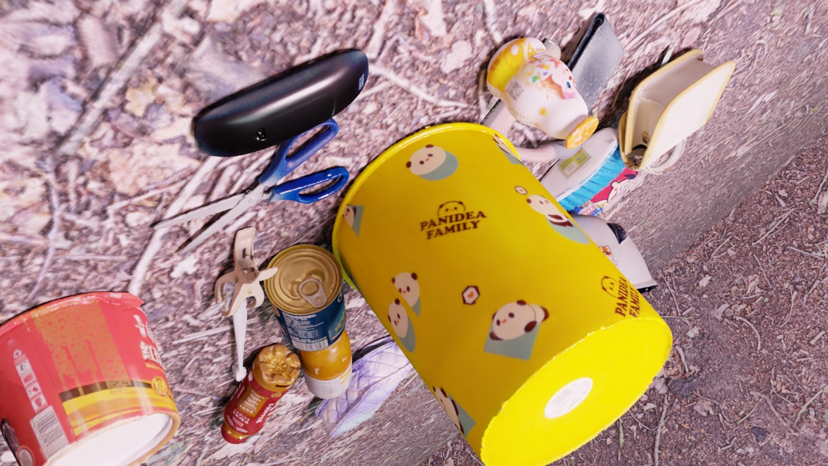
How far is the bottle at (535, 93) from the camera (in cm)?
53.3
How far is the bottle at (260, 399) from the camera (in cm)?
77.2
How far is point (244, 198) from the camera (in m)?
0.48
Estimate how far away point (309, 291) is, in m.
0.58
